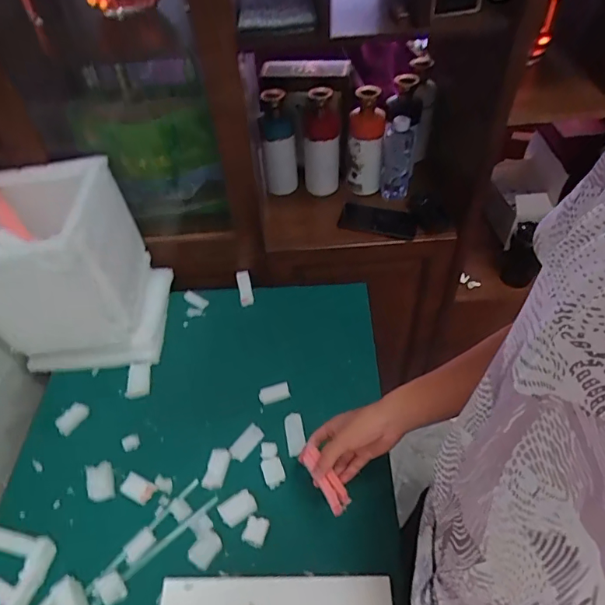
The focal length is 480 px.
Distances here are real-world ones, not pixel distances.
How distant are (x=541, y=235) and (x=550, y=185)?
0.764 meters

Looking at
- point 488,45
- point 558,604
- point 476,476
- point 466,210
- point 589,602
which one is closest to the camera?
point 589,602

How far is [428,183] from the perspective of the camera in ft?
3.153

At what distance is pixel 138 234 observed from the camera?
0.862 m

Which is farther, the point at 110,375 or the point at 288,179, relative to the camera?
the point at 288,179

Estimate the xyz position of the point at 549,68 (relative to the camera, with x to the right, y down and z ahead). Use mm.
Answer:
(445, -422, 856)

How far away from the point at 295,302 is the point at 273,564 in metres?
0.472

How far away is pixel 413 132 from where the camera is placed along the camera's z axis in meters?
0.913

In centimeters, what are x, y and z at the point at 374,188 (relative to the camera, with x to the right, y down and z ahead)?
(15.5, -24.5, 102.3)

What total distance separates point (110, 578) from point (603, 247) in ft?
2.219

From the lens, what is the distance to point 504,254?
115.2cm

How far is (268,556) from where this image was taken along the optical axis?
2.136 feet

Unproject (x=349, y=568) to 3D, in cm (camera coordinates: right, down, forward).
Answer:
(6.3, 35.7, 63.7)

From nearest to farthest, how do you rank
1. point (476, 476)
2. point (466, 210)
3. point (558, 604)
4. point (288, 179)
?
point (558, 604), point (476, 476), point (466, 210), point (288, 179)

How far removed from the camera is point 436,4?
0.660m

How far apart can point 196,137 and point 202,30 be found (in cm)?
48.3

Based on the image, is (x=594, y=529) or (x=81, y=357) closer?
(x=594, y=529)

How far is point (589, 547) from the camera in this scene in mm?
243

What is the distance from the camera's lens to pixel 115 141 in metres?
0.879

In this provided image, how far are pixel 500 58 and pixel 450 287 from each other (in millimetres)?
498

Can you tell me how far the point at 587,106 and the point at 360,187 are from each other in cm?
42.5

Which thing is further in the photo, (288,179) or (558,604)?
(288,179)

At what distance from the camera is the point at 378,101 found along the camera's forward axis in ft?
2.938
